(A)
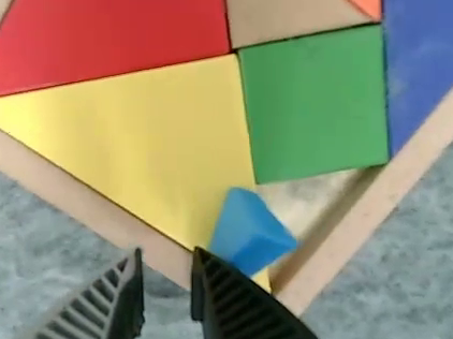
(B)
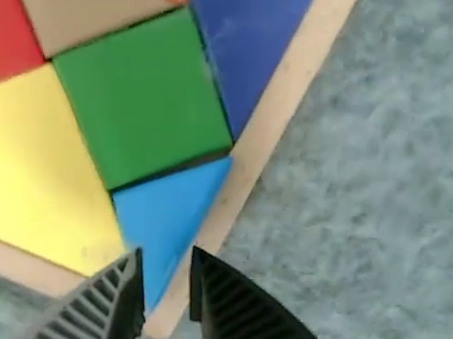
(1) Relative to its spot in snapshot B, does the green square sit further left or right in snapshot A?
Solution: right
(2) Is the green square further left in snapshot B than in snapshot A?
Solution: yes
